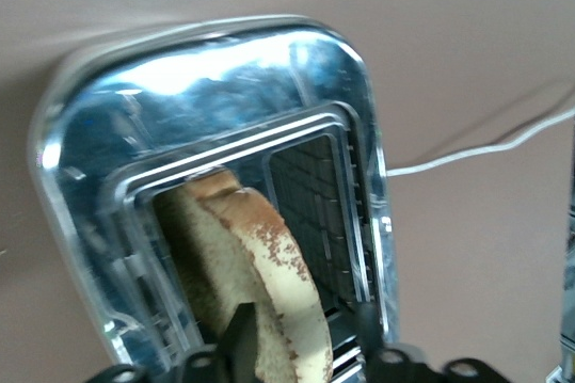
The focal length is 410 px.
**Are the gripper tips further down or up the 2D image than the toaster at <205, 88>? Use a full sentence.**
The gripper tips are further down in the 2D image.

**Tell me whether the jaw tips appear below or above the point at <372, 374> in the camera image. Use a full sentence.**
The jaw tips appear above the point at <372, 374> in the camera image.

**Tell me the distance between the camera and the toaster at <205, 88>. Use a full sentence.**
The toaster at <205, 88> sits 0.161 m from the camera.

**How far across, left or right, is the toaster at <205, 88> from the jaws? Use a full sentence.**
The sideways correction needed to align the end effector with the toaster at <205, 88> is 0.040 m to the left.

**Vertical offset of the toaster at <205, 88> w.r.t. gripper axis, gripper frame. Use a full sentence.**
In the gripper frame, the vertical correction needed to align with the toaster at <205, 88> is 0.093 m up.

